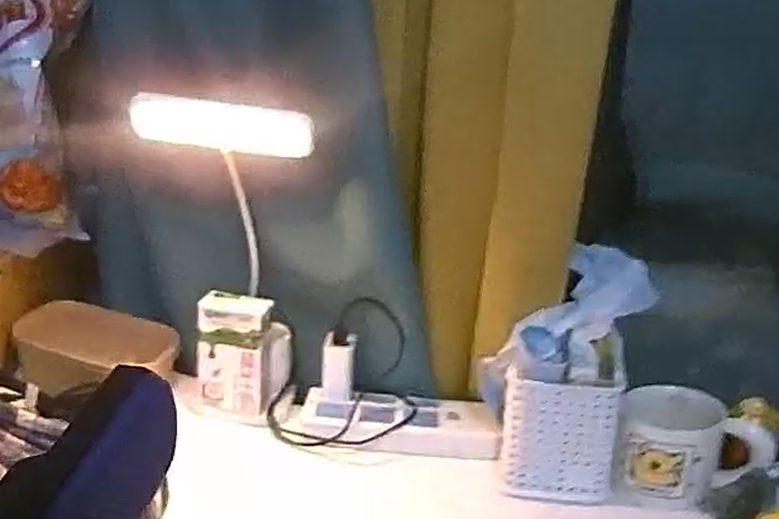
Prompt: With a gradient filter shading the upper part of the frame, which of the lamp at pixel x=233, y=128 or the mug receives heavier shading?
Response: The lamp

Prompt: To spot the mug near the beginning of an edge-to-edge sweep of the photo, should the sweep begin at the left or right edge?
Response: Right

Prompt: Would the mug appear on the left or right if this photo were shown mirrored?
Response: Left

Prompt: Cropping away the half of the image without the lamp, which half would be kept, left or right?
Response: Left

